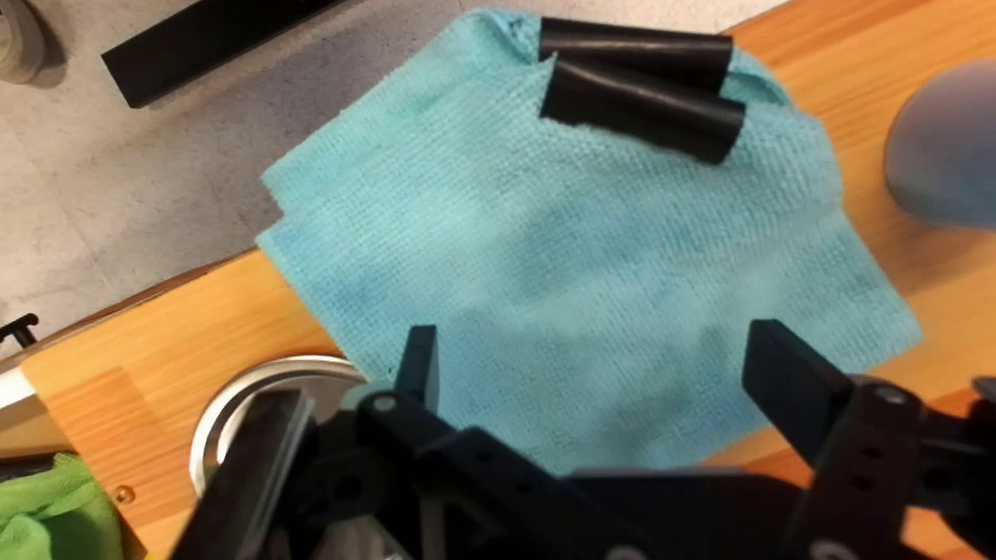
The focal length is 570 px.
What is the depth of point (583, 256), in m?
0.183
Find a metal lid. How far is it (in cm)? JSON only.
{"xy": [323, 376], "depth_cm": 20.6}
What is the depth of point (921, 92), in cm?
17.1
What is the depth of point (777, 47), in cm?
17.9
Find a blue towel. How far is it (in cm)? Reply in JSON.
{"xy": [593, 253], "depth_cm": 18.3}
